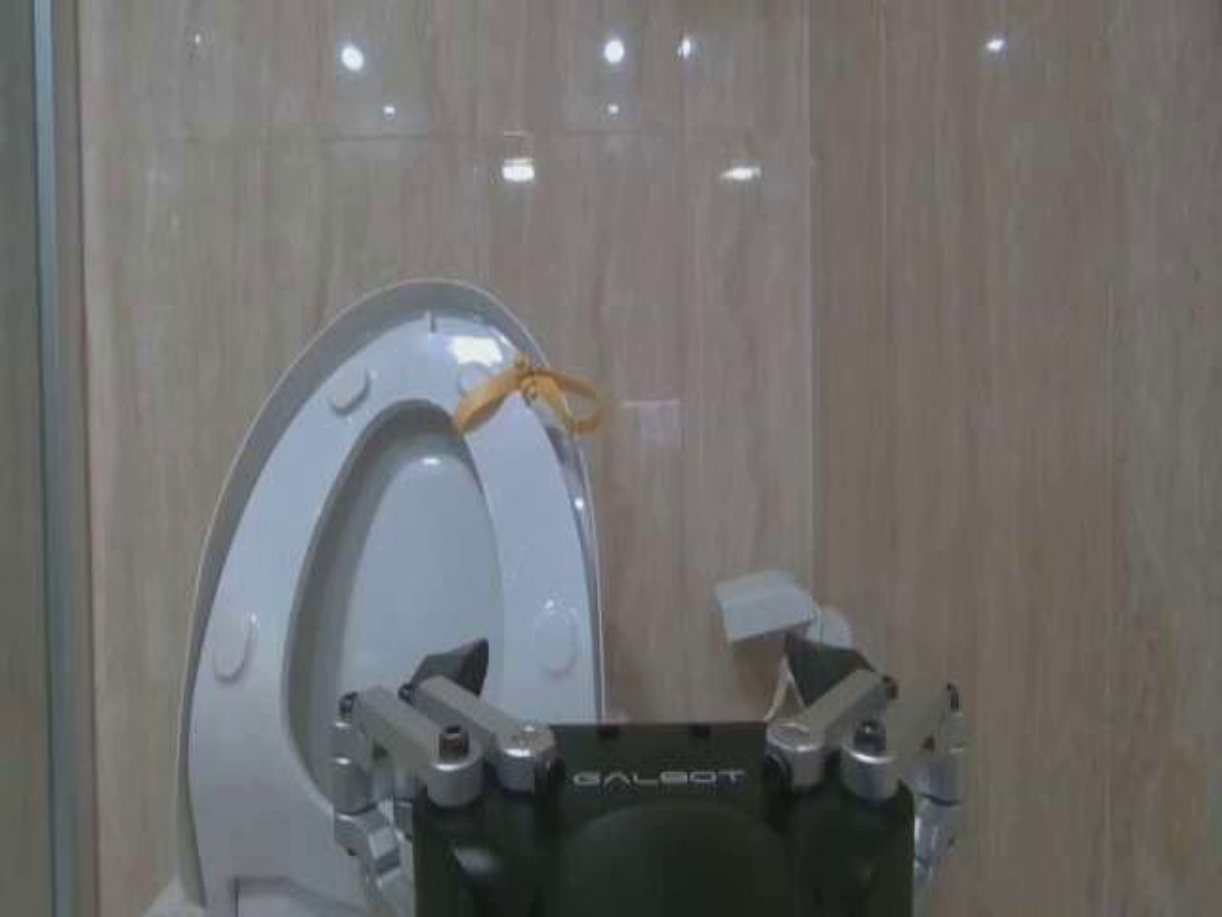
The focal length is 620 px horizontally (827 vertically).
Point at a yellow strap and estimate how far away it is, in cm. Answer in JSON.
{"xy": [531, 381], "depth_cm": 61.7}
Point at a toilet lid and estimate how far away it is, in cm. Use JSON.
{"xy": [379, 539], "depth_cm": 63.3}
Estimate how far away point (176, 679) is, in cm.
87.3
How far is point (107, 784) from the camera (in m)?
0.86
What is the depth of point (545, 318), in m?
0.89
